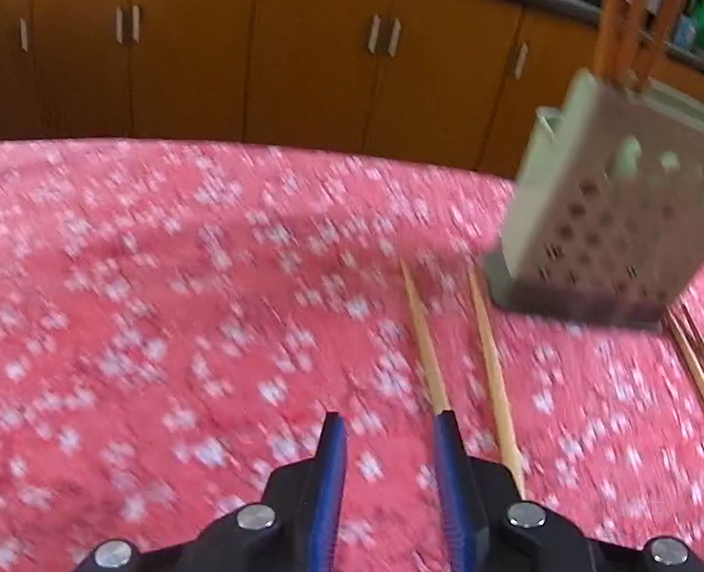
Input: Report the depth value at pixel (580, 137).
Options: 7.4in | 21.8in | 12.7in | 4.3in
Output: 7.4in
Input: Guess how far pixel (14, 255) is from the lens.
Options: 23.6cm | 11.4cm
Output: 23.6cm
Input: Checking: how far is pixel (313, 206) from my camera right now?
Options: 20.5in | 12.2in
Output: 12.2in
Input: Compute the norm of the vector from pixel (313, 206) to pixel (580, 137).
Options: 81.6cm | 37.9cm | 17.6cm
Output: 17.6cm
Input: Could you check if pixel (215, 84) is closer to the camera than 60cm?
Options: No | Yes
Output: No
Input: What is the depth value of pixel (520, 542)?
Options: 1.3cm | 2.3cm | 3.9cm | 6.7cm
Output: 6.7cm
